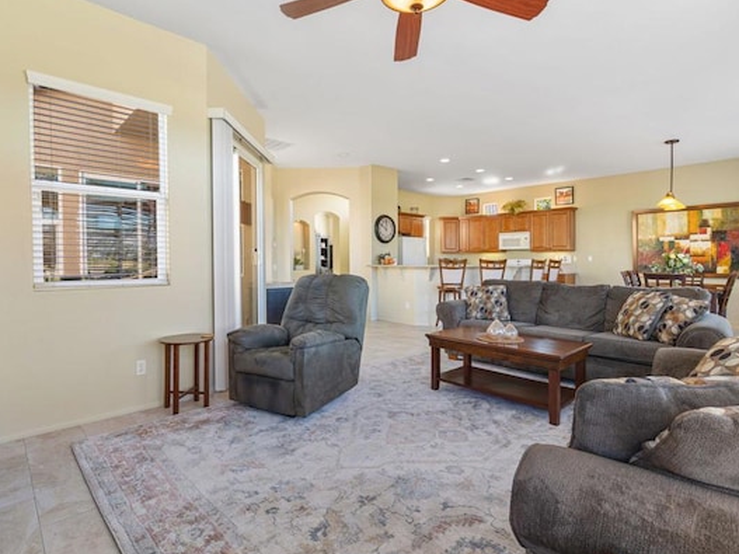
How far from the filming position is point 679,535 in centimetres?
81

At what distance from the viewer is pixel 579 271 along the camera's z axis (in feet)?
27.8

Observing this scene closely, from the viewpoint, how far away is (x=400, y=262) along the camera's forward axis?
8.69 metres

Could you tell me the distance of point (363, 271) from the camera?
7554 mm

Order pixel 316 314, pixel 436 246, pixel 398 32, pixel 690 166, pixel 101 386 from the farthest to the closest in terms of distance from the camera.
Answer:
pixel 436 246 > pixel 690 166 > pixel 316 314 > pixel 101 386 > pixel 398 32

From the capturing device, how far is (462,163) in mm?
7153

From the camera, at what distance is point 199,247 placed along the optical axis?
3460mm

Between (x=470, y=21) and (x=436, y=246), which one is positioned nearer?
(x=470, y=21)

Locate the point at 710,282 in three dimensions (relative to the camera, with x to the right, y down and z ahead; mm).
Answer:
(5651, 96, 6987)

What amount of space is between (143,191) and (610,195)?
7.99 metres

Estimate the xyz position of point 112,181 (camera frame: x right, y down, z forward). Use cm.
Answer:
(-186, -69, 305)

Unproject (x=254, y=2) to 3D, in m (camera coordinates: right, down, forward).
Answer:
(-0.78, -1.85, 2.87)

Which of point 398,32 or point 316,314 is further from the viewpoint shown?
point 316,314

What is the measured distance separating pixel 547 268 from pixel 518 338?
4.52 metres

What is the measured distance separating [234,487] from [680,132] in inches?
256

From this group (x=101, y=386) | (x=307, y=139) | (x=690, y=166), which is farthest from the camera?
(x=690, y=166)

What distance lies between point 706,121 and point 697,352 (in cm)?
434

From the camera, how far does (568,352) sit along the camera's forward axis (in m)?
2.96

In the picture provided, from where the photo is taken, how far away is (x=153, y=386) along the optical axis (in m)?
3.22

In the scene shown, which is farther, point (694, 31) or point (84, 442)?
point (694, 31)

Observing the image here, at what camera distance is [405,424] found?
286 centimetres

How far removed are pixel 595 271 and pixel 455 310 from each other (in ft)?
16.8

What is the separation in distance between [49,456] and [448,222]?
896 centimetres
